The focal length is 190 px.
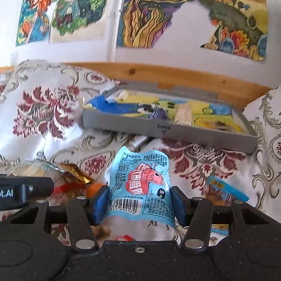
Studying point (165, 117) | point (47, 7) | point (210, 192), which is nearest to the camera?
point (210, 192)

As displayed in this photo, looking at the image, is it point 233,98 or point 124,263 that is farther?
point 233,98

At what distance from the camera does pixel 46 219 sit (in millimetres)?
72

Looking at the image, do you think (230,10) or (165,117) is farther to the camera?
(230,10)

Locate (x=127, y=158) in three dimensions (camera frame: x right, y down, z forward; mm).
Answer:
(-11, 16, 163)

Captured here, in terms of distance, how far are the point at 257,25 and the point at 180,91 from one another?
0.398 metres

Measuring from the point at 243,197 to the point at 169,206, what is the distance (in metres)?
0.181

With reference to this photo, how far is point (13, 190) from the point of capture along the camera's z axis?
0.281 feet

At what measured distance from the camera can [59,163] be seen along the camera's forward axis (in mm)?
308

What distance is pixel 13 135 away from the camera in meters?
0.296

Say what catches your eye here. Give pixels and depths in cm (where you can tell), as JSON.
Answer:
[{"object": "shallow grey tray", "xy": [163, 126], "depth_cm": 33.3}, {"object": "blue-and-orange packet", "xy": [225, 192], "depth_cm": 24.8}, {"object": "light blue snack packet", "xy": [140, 186], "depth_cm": 13.1}, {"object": "gold-wrapped sweet", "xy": [76, 175]}, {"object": "floral tablecloth", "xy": [39, 114], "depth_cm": 36.2}]

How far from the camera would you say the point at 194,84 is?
0.532 m

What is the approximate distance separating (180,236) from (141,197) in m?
0.130

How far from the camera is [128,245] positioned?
0.055 meters

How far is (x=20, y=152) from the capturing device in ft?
0.919

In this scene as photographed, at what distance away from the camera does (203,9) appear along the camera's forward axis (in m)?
0.497

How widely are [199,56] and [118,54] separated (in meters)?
0.285

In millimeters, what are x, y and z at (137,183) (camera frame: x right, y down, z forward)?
(-2, 32, 133)
